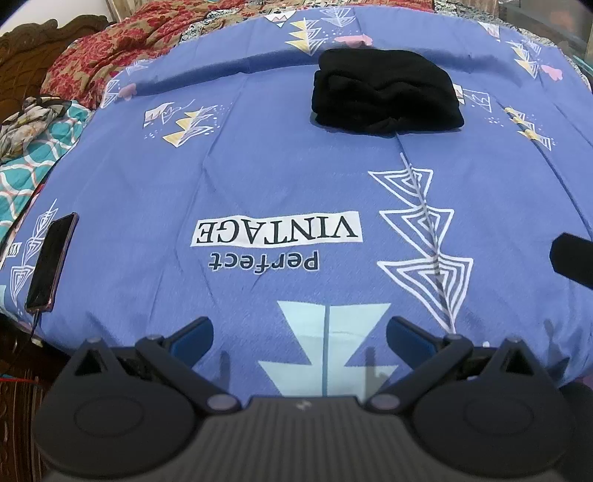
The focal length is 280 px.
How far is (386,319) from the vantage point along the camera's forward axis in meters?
0.196

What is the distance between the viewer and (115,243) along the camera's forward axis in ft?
0.879

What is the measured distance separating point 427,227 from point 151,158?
38.2 centimetres

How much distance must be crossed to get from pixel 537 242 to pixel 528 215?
3.8 centimetres

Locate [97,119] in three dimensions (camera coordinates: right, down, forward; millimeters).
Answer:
(-555, -363, 515)

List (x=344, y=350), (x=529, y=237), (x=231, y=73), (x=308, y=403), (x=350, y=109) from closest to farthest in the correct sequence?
(x=308, y=403) < (x=344, y=350) < (x=529, y=237) < (x=350, y=109) < (x=231, y=73)

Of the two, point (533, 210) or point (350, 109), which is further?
point (350, 109)

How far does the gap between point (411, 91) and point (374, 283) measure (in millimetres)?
252

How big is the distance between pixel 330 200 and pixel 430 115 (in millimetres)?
197

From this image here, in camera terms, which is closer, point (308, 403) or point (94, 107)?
point (308, 403)

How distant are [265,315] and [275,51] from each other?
1.795 ft

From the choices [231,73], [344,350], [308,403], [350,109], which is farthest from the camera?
[231,73]

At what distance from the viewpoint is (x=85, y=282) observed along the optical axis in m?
0.241

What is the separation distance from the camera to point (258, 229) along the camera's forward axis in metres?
0.260

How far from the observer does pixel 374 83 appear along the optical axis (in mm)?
301

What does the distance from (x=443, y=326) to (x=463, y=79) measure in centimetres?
54.9

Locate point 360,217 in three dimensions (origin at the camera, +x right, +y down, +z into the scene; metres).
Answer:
(0.053, -0.035, 0.256)

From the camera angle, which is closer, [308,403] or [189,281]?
[308,403]

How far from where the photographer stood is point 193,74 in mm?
504

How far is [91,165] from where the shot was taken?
1.273 ft

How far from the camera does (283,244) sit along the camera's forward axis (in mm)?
250

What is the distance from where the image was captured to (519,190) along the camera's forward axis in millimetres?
252

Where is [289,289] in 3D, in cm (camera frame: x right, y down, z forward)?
(-1.2, 2.8, 22.1)
